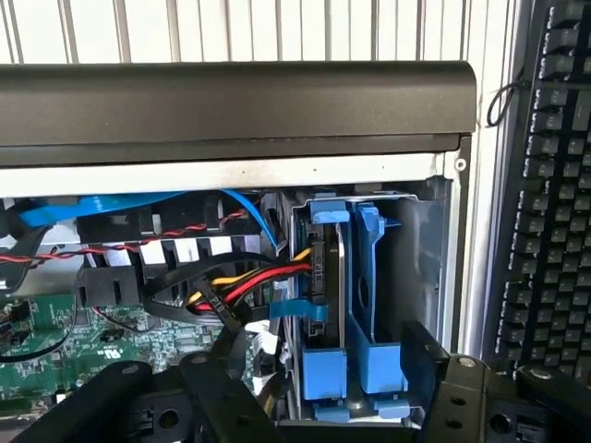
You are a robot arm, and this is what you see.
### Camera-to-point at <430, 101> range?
144 mm

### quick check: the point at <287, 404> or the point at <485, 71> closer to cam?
the point at <287, 404>

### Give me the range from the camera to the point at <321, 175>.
147 mm

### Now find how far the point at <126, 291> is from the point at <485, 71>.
340 mm

